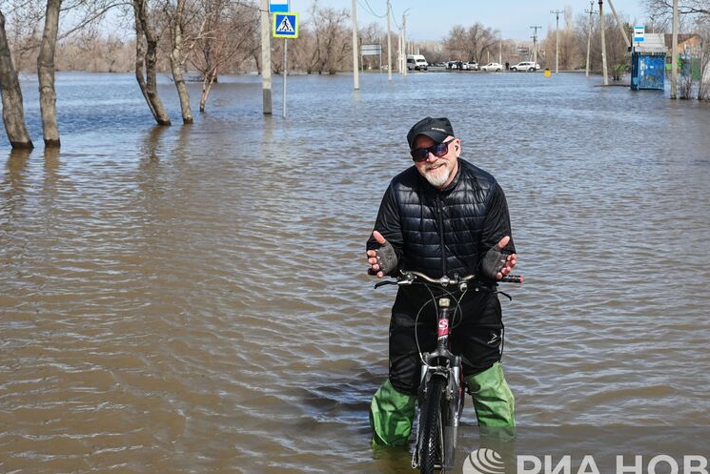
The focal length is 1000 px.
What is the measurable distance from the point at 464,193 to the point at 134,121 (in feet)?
97.7

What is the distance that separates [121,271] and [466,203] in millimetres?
6039

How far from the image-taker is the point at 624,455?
520 cm

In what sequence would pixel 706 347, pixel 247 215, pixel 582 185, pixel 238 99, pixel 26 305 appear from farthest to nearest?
pixel 238 99, pixel 582 185, pixel 247 215, pixel 26 305, pixel 706 347

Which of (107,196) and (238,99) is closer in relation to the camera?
(107,196)

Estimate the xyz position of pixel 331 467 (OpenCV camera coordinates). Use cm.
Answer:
(-12, 117, 518)

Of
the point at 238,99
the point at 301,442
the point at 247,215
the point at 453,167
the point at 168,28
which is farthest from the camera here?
the point at 238,99

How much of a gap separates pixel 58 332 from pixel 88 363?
0.92 m

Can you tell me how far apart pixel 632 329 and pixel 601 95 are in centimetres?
4902

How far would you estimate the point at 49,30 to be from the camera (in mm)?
22690

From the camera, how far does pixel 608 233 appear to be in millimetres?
11640

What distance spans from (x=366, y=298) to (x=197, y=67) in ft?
110

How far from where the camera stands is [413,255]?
15.6 feet

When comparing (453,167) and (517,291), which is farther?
(517,291)

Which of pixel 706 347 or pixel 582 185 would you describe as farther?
pixel 582 185

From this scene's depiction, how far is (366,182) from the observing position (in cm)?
1662

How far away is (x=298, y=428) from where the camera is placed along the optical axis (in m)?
5.76

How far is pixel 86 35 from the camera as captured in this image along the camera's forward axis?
29093mm

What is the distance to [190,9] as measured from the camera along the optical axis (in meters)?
33.3

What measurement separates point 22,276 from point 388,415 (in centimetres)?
574

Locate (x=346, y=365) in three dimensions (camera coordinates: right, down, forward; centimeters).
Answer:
(-5, 87, 689)

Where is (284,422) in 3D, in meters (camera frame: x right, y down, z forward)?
(-0.40, 1.06, 5.87)

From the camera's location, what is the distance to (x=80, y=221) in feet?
42.9
